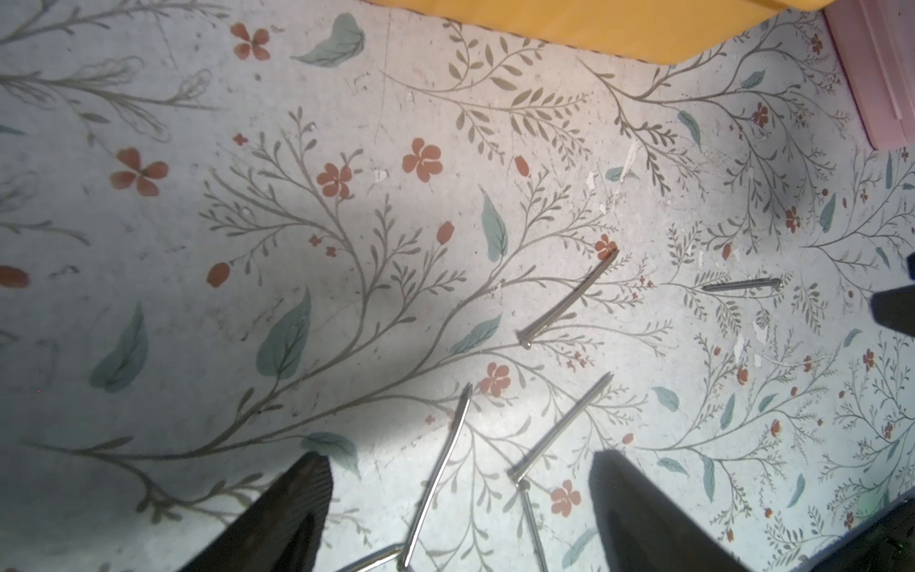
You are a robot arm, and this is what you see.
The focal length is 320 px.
Question: How far does the yellow plastic tub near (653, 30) sit from the gripper fingertips, in inches? Digits only.
Answer: 7.2

